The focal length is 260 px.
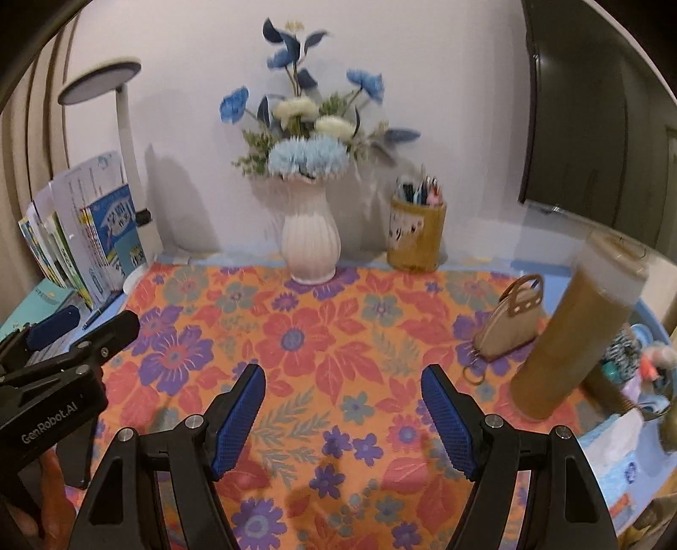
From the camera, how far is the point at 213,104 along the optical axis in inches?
12.78

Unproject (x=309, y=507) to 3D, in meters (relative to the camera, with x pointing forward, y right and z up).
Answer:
(0.160, -0.025, -0.170)

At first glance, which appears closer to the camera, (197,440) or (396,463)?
(197,440)

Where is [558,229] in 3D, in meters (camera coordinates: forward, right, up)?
(0.430, 0.504, 0.156)

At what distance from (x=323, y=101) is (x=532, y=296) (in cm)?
40.7

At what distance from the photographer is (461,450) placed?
67 mm

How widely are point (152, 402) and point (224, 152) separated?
415 mm

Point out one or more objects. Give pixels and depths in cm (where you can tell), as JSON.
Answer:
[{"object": "small tan purse", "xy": [514, 326], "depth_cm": 25.5}, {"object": "TV", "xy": [601, 119]}, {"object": "tall tan canister", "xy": [576, 330]}, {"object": "pen holder", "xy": [417, 237], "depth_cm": 38.5}]

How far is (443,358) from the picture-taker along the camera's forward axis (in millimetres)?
285

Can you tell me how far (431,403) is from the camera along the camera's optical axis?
0.100 m

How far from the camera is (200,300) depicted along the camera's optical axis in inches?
14.54

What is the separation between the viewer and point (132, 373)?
9.86 inches

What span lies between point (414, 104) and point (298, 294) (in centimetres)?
36.3

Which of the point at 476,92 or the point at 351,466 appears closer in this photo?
the point at 351,466

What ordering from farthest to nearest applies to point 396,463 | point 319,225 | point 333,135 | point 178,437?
point 319,225
point 333,135
point 396,463
point 178,437

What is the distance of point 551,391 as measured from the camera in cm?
18.1

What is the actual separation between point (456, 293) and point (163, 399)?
1.397 feet

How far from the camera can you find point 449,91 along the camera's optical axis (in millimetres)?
301
